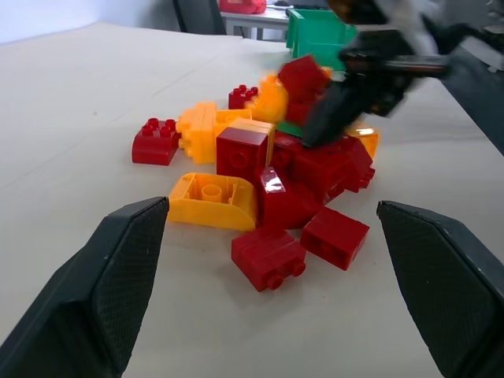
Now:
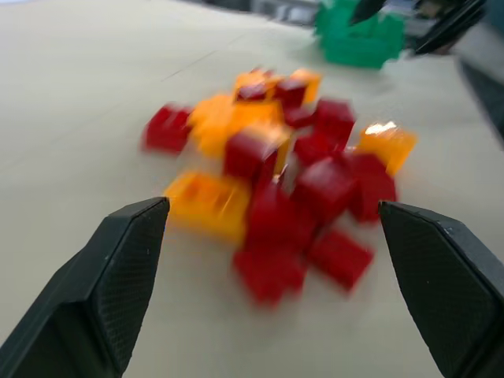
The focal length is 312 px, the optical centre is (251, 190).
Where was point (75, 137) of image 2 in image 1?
[61, 160]
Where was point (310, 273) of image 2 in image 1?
[306, 256]
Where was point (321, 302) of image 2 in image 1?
[320, 281]
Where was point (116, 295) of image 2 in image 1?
on the gripper
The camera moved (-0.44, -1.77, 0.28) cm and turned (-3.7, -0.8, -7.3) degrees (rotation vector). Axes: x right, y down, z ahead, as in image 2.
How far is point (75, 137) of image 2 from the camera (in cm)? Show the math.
Match in image 1: (61, 160)
Lens distortion: small
With the camera's turn undone = (61, 160) rotated by (3.7, 0.8, 7.3) degrees = (72, 116)
Shift in y = 116 - 137 = -21 px
Pixels from centre = 116 - 190 = -74 px
Depth = (focal length * move down - pixels from centre * move ahead) / shift = (312 * (-1.77) - (-74) * 0.28) / (-21) = (-552.24 - (-20.72)) / (-21) = -531.52 / (-21) = 25.3 cm
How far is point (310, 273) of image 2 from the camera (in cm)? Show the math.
Match in image 1: (306, 256)
Lens distortion: small
With the camera's turn undone = (306, 256) rotated by (3.7, 0.8, 7.3) degrees = (302, 242)
Shift in y = 242 - 273 = -31 px
Pixels from centre = 242 - 190 = 52 px
Depth = (focal length * move down - pixels from centre * move ahead) / shift = (312 * (-1.77) - 52 * 0.28) / (-31) = (-552.24 - 14.56) / (-31) = -566.8 / (-31) = 18.3 cm
